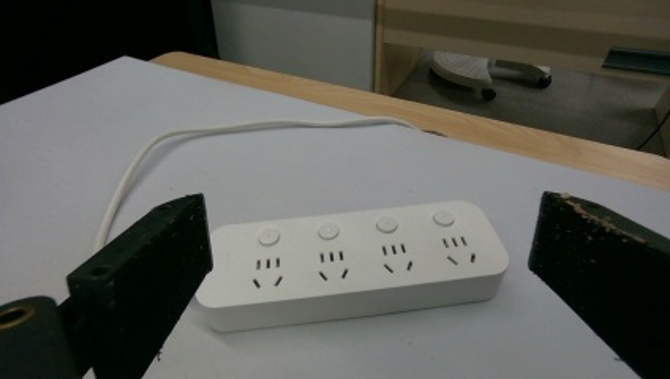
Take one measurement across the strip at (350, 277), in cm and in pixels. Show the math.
Physical span ≈ 7.2 cm
Endpoints: (344, 213), (355, 315)
Span in pixels = √((355 - 344)² + (315 - 213)²) = 103 px
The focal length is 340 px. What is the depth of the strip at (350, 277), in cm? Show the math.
Depth = focal length · physical span / span in pixels = 340 · 7.2 / 103 = 23.8 cm
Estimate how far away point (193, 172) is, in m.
0.354
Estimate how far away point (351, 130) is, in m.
0.405
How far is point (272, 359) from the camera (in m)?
0.210
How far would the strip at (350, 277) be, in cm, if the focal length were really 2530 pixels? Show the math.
Depth = focal length · physical span / span in pixels = 2530 · 7.2 / 103 = 176.9 cm
